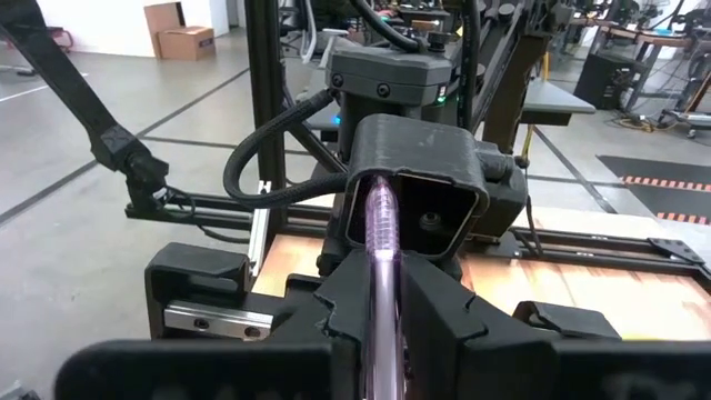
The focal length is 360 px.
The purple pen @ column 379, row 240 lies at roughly 11cm from the camera.
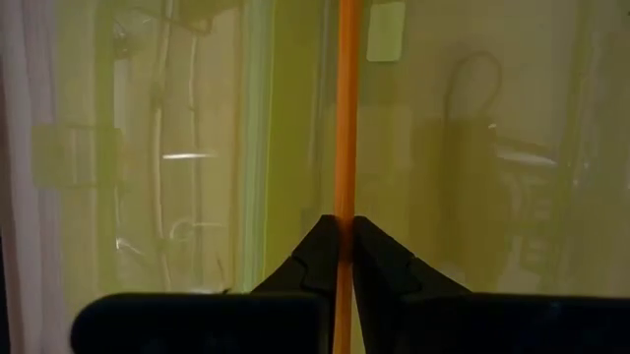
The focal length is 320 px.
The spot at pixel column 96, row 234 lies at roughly 20cm from the camera.
